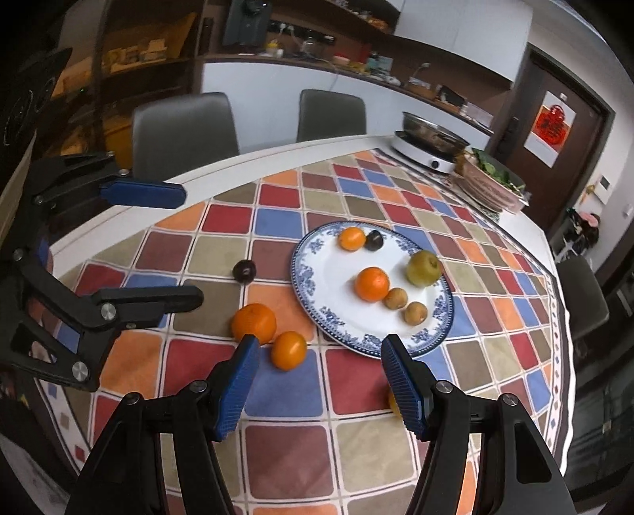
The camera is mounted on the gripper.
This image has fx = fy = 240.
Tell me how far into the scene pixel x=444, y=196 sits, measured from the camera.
about 58.8 centimeters
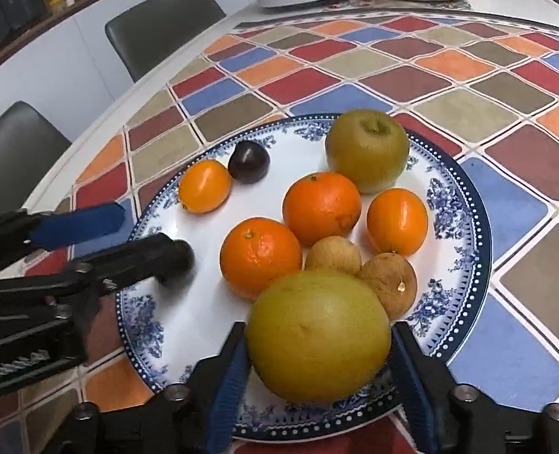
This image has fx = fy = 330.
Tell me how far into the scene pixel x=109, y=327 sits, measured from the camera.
about 18.6 centimeters
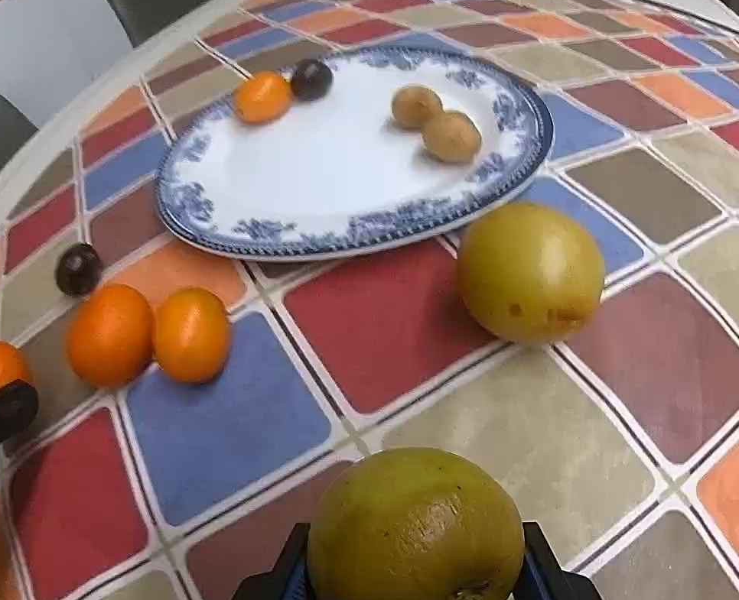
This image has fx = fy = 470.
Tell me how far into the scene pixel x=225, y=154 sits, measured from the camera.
about 26.4 centimeters
